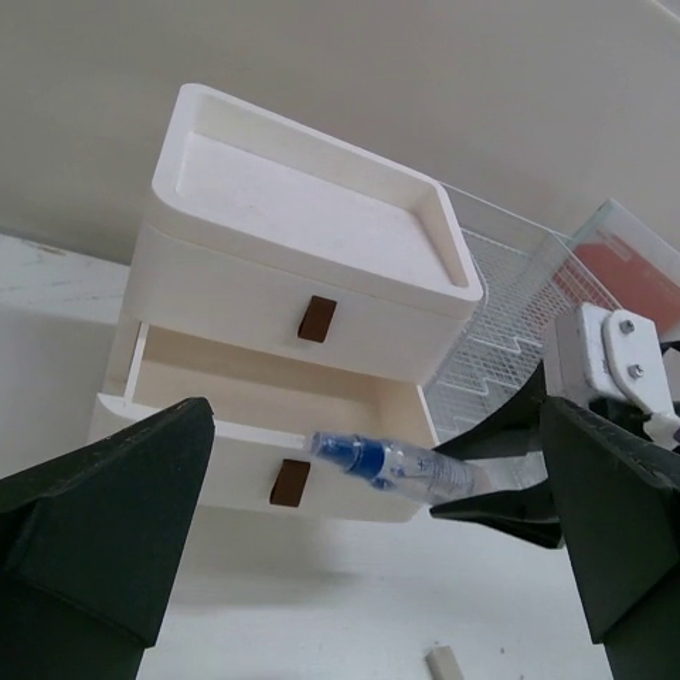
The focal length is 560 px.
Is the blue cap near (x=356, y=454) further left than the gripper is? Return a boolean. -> True
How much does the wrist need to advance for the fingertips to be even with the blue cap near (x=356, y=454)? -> Something like 5.9 cm.
